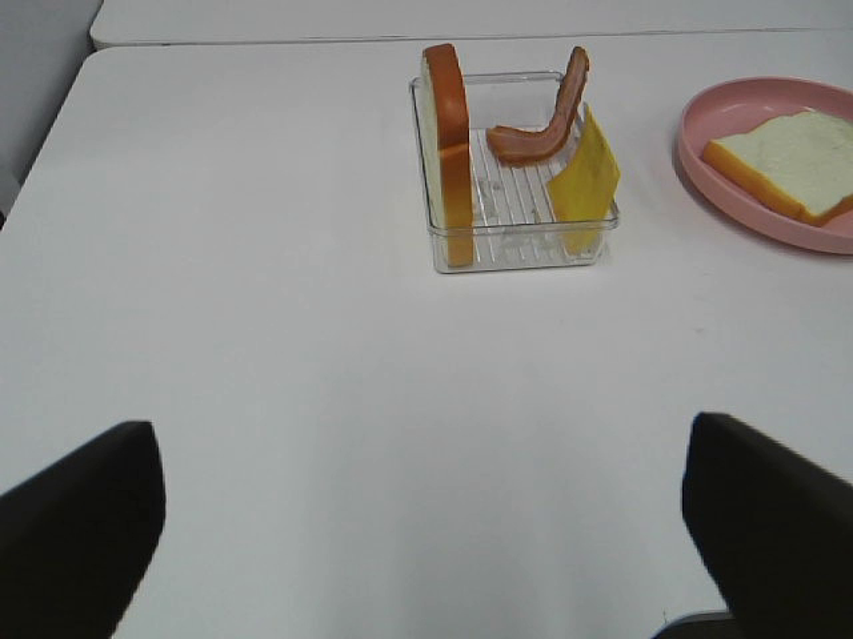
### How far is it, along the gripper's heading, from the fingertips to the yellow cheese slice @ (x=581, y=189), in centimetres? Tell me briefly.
Still 39.1 centimeters.

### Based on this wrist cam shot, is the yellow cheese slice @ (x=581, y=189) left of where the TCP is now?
Nope

